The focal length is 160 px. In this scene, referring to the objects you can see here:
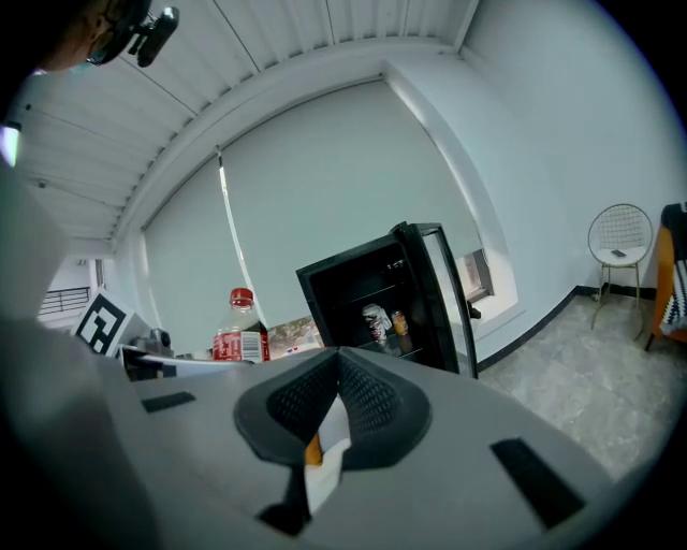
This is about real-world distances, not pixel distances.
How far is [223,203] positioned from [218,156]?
589mm

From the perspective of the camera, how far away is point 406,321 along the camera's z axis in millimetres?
742

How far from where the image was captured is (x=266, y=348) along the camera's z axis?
0.498ft

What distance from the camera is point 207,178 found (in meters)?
1.185

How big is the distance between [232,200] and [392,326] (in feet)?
5.000

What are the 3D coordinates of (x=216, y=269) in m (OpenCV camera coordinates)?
(-1.105, -0.024, 1.192)

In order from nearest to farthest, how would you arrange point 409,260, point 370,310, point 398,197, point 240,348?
1. point 240,348
2. point 409,260
3. point 370,310
4. point 398,197

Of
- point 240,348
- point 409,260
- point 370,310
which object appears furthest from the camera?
point 370,310

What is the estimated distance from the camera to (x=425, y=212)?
101.4cm

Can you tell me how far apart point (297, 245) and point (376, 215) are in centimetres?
57.7

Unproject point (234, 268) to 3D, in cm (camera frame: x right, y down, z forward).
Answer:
(-88.5, -3.1, 116.7)

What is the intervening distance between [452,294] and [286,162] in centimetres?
143.4

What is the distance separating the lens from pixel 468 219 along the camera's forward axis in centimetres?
98.6

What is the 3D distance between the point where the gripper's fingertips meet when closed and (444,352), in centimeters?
52.4

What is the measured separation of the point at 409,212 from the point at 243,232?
4.119ft

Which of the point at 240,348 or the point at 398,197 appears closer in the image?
the point at 240,348

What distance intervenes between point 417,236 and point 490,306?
3.329 feet

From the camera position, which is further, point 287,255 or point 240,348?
point 287,255

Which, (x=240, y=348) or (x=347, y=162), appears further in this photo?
(x=347, y=162)

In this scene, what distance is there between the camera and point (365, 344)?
0.785m

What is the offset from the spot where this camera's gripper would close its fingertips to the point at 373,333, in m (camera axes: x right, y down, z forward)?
(0.147, 0.243, 0.636)

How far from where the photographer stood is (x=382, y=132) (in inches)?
39.89

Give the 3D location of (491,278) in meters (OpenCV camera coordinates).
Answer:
(1.140, 0.054, 1.000)

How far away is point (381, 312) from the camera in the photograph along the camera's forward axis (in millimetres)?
743

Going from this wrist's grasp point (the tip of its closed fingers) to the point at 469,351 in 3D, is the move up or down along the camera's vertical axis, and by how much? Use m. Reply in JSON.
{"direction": "down", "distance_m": 0.376}

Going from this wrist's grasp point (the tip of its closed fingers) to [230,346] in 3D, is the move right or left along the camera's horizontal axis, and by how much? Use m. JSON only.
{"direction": "left", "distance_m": 0.099}

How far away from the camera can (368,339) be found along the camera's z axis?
0.786 m
